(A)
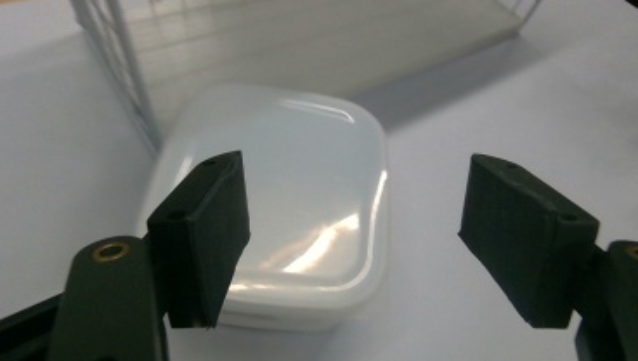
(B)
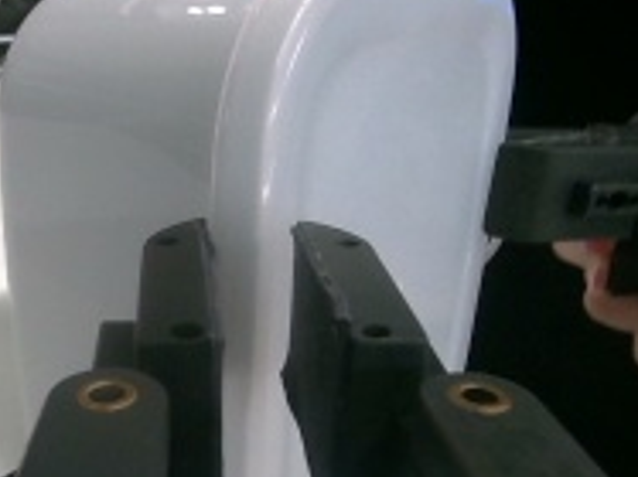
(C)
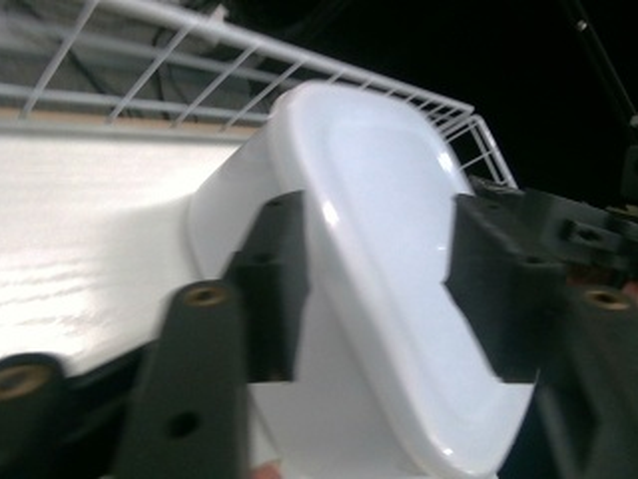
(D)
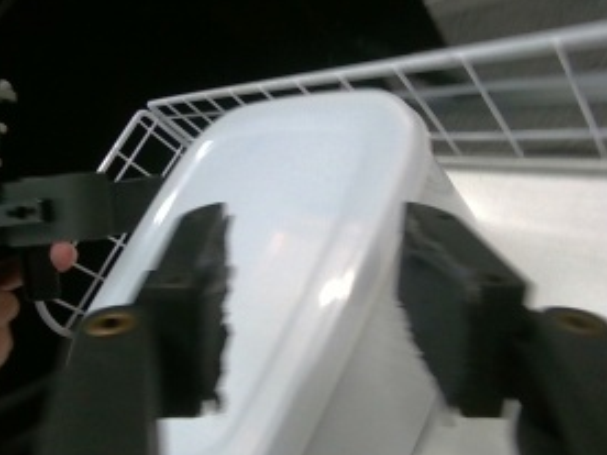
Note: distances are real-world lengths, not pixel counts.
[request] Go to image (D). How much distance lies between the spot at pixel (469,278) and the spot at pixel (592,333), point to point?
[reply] Around 1.7 centimetres
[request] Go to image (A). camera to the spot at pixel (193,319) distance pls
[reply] Around 7.9 centimetres
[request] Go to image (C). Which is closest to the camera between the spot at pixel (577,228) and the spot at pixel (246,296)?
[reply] The spot at pixel (246,296)
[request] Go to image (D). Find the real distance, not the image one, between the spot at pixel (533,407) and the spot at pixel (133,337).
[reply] Around 5.6 centimetres
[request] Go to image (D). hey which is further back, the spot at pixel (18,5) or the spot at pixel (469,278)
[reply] The spot at pixel (18,5)
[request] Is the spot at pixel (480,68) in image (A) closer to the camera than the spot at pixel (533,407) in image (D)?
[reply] No
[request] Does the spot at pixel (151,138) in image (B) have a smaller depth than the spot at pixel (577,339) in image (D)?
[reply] No
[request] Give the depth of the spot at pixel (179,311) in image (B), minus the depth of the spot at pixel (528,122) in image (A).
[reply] -25.3 centimetres
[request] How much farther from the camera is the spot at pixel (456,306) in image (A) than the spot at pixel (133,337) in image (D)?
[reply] 16.3 centimetres
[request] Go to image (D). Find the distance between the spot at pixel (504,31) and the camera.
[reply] Around 152.0 centimetres
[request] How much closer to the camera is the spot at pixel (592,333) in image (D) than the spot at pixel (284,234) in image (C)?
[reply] 2.3 centimetres
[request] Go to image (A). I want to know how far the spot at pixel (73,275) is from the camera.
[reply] Around 6.6 centimetres
